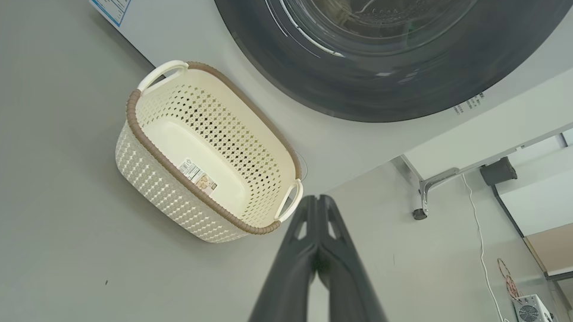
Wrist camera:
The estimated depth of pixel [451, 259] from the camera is 4 ft.
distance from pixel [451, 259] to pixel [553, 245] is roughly 12 ft
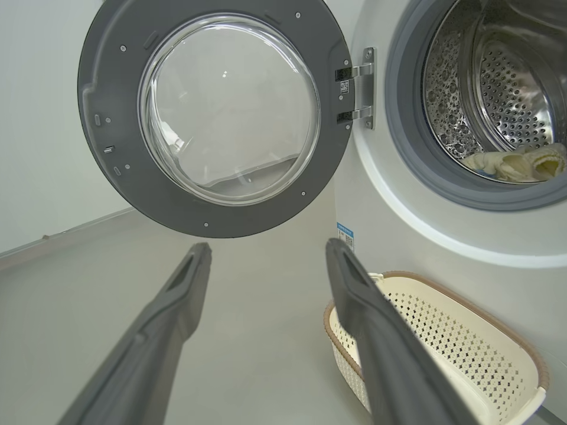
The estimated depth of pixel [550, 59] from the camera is 2 ft.
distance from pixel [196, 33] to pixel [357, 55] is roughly 1 ft
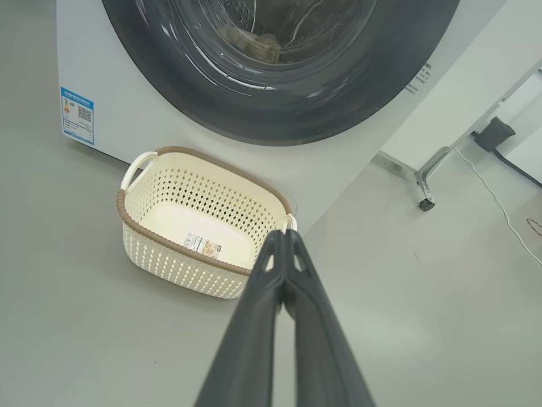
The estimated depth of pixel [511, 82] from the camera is 3 ft.
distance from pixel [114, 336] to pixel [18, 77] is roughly 2 ft
